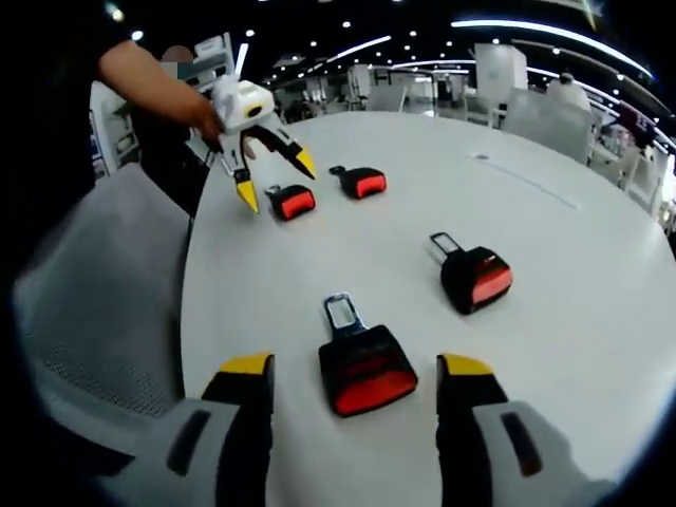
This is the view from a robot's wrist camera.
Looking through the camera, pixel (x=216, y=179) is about 58 cm away.
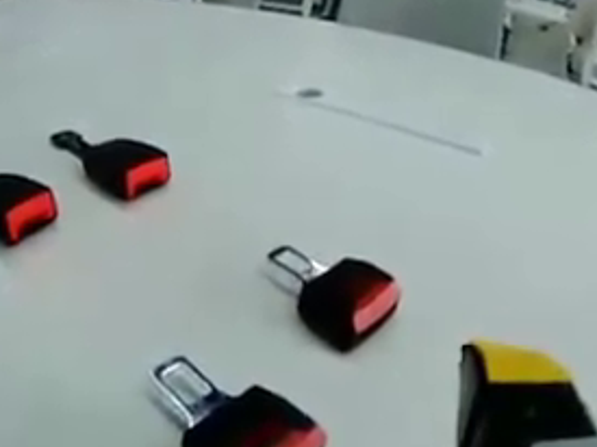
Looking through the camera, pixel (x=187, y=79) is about 63 cm away.
